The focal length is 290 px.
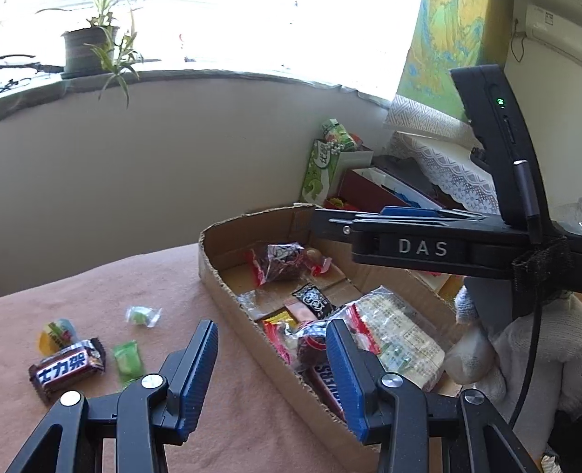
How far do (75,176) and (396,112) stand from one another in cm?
111.2

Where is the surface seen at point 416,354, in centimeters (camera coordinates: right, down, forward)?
(11.1, 10.1, 21.9)

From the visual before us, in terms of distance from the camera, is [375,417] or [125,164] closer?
[375,417]

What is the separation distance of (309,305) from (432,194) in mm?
940

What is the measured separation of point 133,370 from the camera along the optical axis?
7.69 inches

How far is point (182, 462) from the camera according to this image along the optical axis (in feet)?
0.484

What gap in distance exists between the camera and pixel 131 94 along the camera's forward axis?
1.640 feet

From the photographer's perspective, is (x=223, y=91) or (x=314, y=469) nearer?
(x=314, y=469)

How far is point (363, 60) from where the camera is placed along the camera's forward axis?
5.718 feet

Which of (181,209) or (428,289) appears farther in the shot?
(181,209)

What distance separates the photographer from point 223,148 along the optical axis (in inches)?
28.86

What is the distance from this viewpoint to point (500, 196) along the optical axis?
4.10 inches

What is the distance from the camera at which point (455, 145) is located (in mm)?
1383

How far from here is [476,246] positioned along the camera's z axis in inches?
3.93

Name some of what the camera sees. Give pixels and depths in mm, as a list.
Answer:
- green candy (127, 360): 200 mm
- dark chocolate bar (66, 369): 159 mm
- pale candy (144, 316): 231 mm
- yellow-blue snack (57, 334): 179 mm

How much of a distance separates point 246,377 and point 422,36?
1.272 m

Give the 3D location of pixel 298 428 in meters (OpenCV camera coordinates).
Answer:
(0.008, 0.151, 0.190)

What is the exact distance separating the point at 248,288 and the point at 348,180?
686 millimetres
